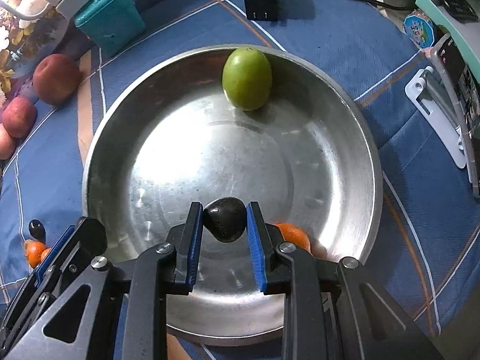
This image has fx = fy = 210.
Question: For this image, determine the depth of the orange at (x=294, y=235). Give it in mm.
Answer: 122 millimeters

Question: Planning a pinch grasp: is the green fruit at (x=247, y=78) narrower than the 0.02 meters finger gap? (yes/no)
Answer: No

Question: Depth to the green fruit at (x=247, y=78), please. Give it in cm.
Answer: 14.5 centimeters

